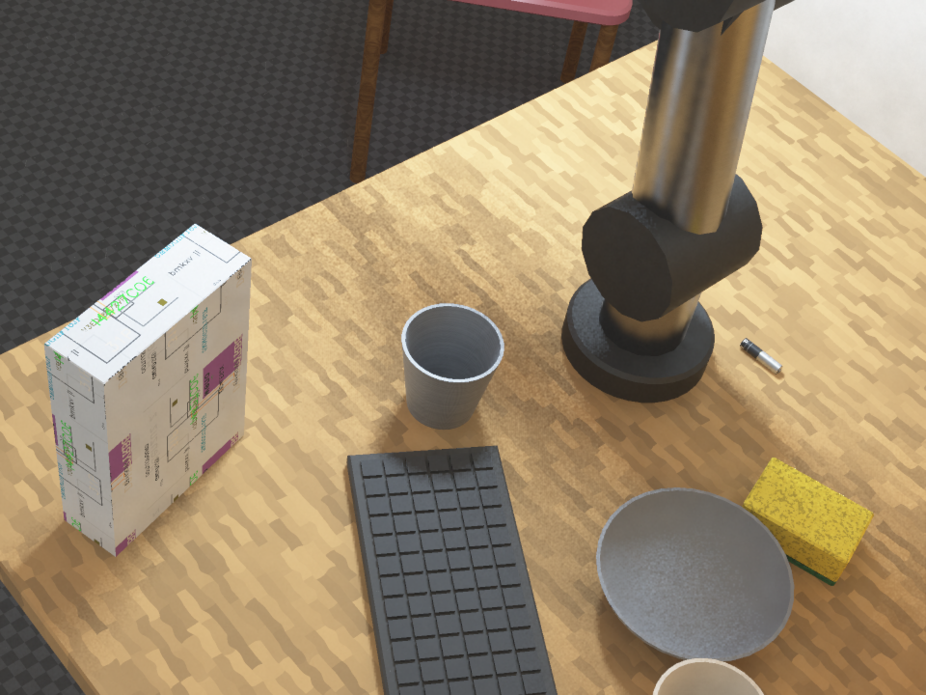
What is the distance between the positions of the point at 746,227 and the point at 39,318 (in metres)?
1.478

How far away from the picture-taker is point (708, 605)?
3.966 feet

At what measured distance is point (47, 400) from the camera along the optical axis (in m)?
1.255

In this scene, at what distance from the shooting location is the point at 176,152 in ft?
8.858

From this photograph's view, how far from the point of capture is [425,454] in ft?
4.120

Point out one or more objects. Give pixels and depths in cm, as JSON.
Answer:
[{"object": "cup", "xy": [451, 356], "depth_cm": 131.2}, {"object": "sponge", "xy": [808, 519], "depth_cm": 123.6}]

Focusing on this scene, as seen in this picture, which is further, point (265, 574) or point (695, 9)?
point (265, 574)

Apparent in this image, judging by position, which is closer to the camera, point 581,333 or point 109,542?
point 109,542

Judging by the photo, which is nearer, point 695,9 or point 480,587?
point 695,9

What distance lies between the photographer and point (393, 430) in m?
1.285

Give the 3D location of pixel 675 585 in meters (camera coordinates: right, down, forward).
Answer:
(0.174, 0.195, 1.217)

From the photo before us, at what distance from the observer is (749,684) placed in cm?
104.7

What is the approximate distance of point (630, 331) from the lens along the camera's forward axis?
1317 millimetres

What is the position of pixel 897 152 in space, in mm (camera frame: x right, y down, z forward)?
(475, -212, 1621)

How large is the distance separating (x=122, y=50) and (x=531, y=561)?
76.36 inches

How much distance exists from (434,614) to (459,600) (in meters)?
0.023

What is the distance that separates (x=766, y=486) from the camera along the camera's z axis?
4.112 ft

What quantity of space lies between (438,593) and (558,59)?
202.9cm
